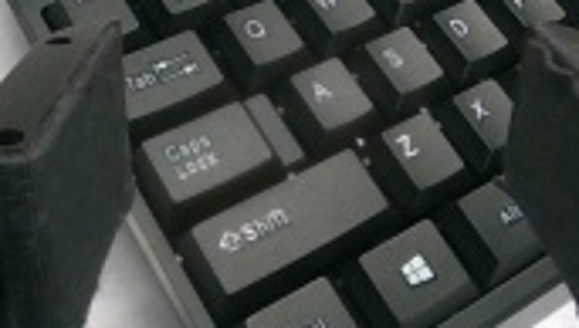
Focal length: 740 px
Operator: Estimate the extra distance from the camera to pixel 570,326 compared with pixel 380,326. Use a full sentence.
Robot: In this image, pixel 570,326 is behind pixel 380,326 by roughly 2.1 cm.
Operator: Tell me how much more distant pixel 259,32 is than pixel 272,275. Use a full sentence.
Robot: How much farther pixel 259,32 is than pixel 272,275 from the camera: 2.3 cm.
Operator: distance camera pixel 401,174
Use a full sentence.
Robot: The estimated depth of pixel 401,174 from the camera is 14.4 cm.
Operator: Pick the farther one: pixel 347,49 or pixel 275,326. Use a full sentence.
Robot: Of the pair pixel 347,49 and pixel 275,326, the one farther out is pixel 347,49.
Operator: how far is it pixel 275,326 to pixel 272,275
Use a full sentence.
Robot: The vector from pixel 275,326 to pixel 272,275 has a length of 0.9 cm.
